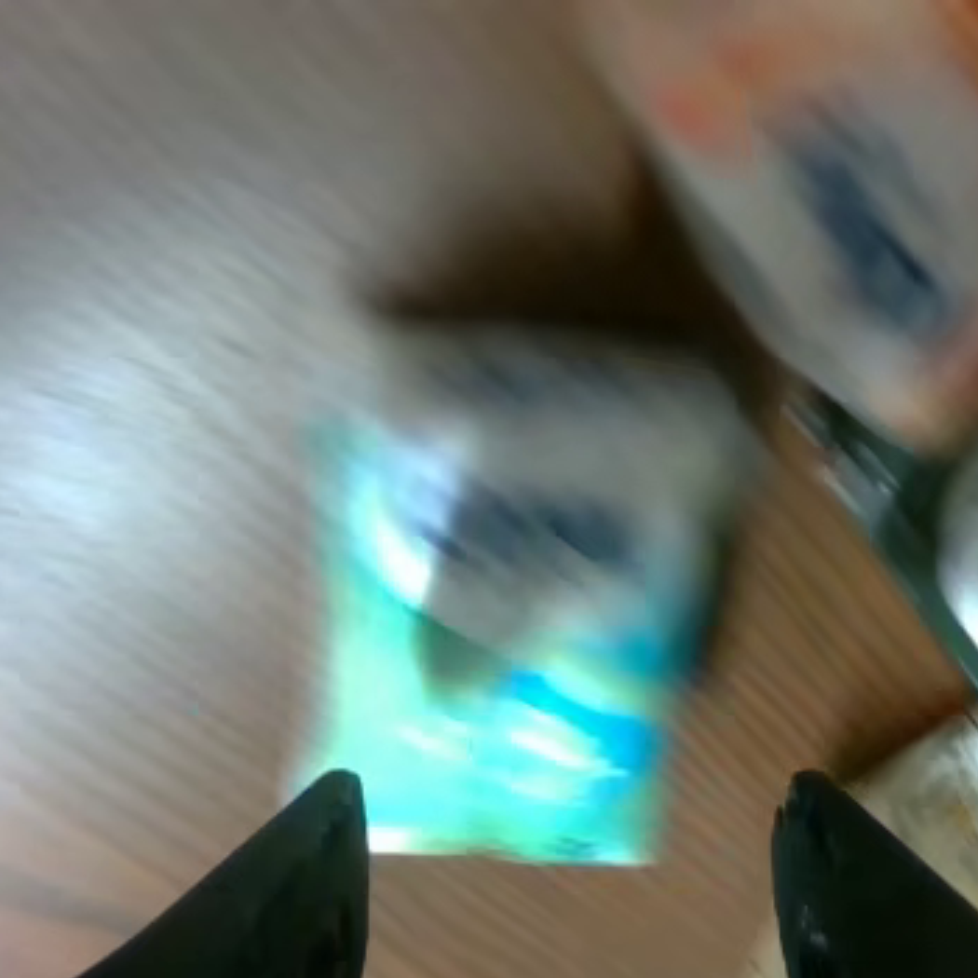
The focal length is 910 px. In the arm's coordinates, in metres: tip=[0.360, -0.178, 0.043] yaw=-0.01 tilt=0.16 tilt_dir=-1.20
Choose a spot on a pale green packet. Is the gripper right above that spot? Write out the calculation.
Pale green packet: at (535, 473)
Spot straight below the gripper: (543, 652)
Error right in the picture ≈ -0.001 m
Error up in the picture ≈ 0.020 m
Picture right, in the arm's axes = (cos(yaw), sin(yaw)) = (cos(-0.01), sin(-0.01)) = (1.000, -0.010)
Picture up, in the arm's axes = (-sin(yaw), cos(yaw)) = (0.010, 1.000)
Move = error right × picture right + error up × picture up = -0.001 × (1.000, -0.010) + 0.020 × (0.010, 1.000) = (-0.001, 0.020) m
Target = tip + move = (0.360, -0.178) + (-0.001, 0.020) = (0.359, -0.158) m
Distance to move = √((-0.001)² + 0.020²) = 0.02002 m
Lined up (within 0.02 m)? 0.02002 ≥ 0.02, so no
